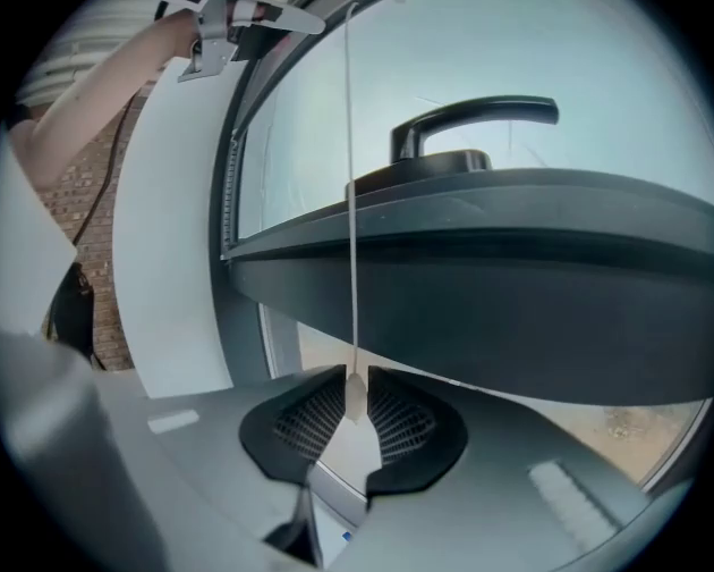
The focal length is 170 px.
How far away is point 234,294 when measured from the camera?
1.227ft

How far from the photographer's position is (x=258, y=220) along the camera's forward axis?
35.0 centimetres

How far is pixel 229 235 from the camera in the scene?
1.036 ft

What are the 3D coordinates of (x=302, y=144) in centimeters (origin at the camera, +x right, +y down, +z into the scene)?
(-9.6, -24.3, 23.4)

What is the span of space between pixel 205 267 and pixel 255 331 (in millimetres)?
215

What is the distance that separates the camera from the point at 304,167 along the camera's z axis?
0.236 metres

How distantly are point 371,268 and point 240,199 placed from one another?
1.278 ft

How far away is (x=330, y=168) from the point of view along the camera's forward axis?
20.2 cm

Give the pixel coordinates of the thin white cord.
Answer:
(351, 223)

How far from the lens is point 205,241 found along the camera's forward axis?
1.073 ft

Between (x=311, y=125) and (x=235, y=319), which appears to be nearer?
(x=311, y=125)

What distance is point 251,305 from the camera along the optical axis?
40.8cm

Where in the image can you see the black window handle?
[474,116]

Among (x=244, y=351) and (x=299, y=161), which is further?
(x=244, y=351)

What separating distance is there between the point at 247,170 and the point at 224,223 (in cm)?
13.3

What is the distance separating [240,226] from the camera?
32.3 centimetres

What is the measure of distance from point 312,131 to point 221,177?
0.865 ft

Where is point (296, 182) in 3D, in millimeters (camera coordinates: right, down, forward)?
(-104, -177, 255)
